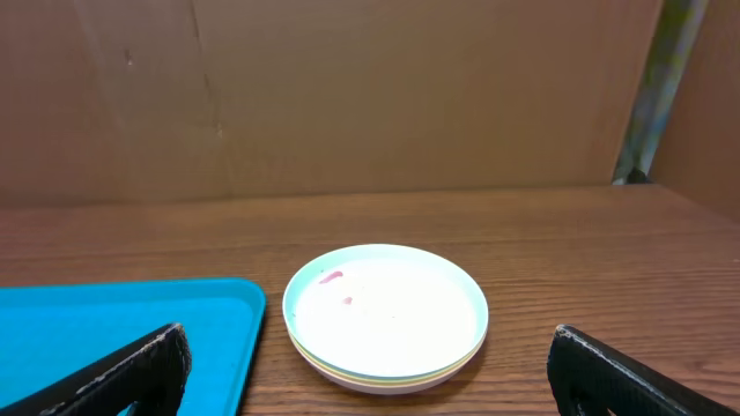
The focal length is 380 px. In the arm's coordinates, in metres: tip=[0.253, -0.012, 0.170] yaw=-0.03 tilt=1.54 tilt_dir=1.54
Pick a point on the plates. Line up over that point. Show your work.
Plates: at (387, 313)
Where the gripper would land: below the picture
Gap right in the picture ≈ 0.016 m
Gap up in the picture ≈ 0.202 m
Picture right, in the arm's axes = (cos(yaw), sin(yaw)) = (cos(-0.03), sin(-0.03)) = (1.000, -0.030)
Picture up, in the arm's axes = (-sin(yaw), cos(yaw)) = (0.030, 1.000)
Move = gap right × picture right + gap up × picture up = 0.016 × (1.000, -0.030) + 0.202 × (0.030, 1.000) = (0.022, 0.202) m
Target = tip + move = (0.253, -0.012) + (0.022, 0.202) = (0.275, 0.190) m
Distance to move = √(0.022² + 0.202²) = 0.203 m
Already lined up (within 0.02 m)? 0.203 ≥ 0.02, so no
